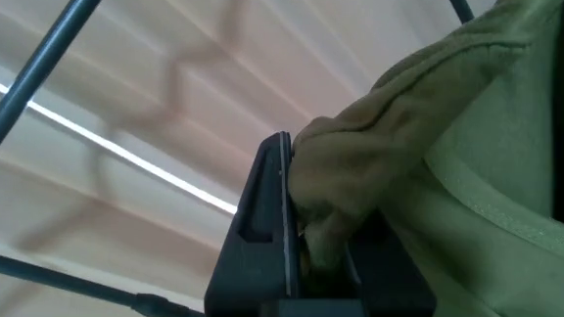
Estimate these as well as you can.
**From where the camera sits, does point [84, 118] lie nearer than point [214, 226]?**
yes

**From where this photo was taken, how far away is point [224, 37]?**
Point [224, 37] has a depth from the camera of 0.613m.

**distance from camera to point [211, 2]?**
From the lens, point [211, 2] is about 0.571m away.

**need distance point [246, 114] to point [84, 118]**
Straight-line distance, point [246, 114] to point [84, 118]: 0.281m.

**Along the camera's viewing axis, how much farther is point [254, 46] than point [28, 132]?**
Taking point [28, 132] as the reference, point [254, 46] is farther away by 0.169m.

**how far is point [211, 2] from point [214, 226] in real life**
The real-world distance between point [214, 226] and point [211, 2] is approximately 0.455m.

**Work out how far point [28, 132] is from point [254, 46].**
As the crow flies, point [28, 132] to point [254, 46] is 0.414m.

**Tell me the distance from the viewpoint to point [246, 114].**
In camera coordinates, point [246, 114] has a depth of 0.635m.

